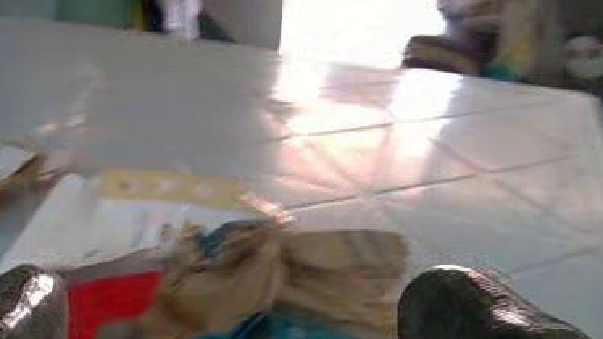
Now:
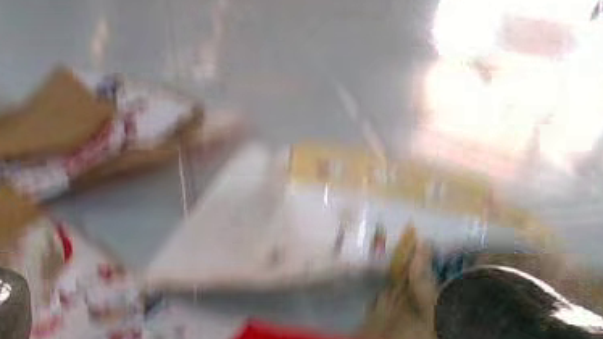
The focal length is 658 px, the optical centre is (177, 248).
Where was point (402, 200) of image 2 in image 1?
[182, 202]
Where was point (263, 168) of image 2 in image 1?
[80, 191]
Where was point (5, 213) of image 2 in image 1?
out of view
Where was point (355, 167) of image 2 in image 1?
[150, 182]
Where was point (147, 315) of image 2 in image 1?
out of view
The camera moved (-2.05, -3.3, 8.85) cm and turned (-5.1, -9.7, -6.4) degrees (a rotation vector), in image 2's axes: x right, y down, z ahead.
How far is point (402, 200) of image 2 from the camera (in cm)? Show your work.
Same point in image 1: (182, 202)
Lens distortion: small
With the camera's turn undone = (182, 202) rotated by (5.1, 9.7, 6.4) degrees = (304, 149)
Disparity in x = 304 − 402 = -98 px
Pixels from centre = 304 − 177 = 127 px
Depth = (focal length × move right − pixels from centre × move ahead) / disparity = (658 × (-2.05) − 127 × 8.85) / (-98) = (-1348.9 − 1123.95) / (-98) = -2472.85 / (-98) = 25.2 cm
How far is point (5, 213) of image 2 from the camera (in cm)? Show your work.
Same point in image 1: out of view, so can't triangulate
Estimated depth ≈ 25.2 cm
